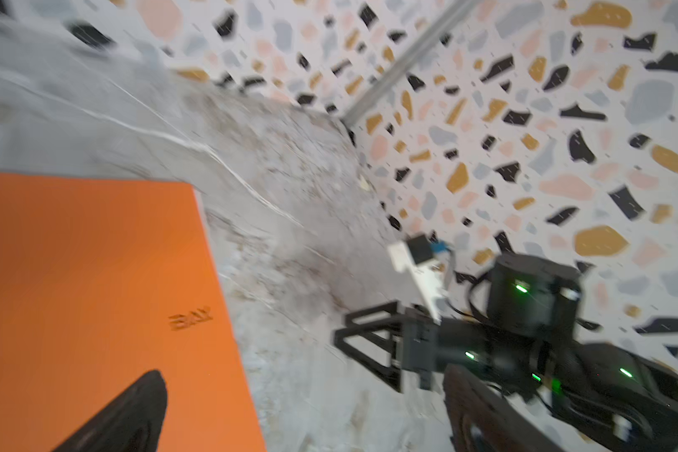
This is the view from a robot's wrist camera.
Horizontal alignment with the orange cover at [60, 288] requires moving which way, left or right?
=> Left.
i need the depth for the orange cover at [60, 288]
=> 9.1 inches.
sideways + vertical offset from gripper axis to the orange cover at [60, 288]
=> Left: 7.8 inches; down: 2.3 inches.
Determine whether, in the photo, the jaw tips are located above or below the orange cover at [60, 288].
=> Below.
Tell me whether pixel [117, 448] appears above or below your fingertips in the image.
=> Below.
